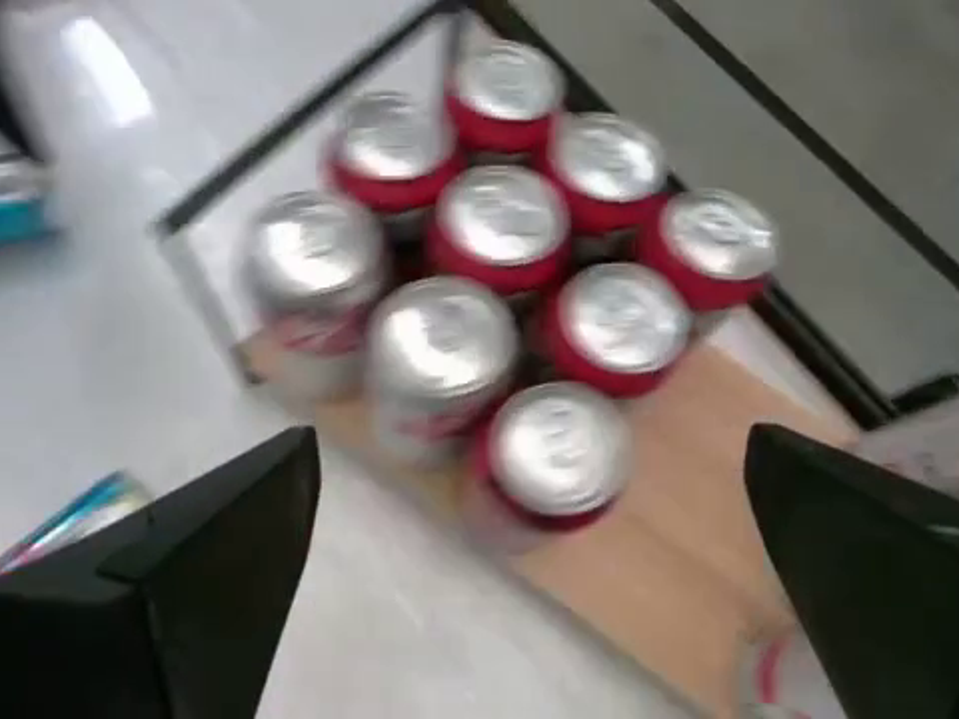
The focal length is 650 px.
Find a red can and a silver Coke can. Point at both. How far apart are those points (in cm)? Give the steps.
Red can: pixel (504, 98), depth ~ 32.5 cm
Silver Coke can: pixel (544, 486), depth ~ 25.4 cm
Offset across the image ~ 18.2 cm
Depth offset = 32.5 - 25.4 = 7.1 cm
Total distance = sqrt(offset across the image**2 + depth offset**2) = sqrt(18.2**2 + 7.1**2) = 19.5 cm
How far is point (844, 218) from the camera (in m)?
1.65
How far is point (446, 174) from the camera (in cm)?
31.1
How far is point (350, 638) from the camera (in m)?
0.37
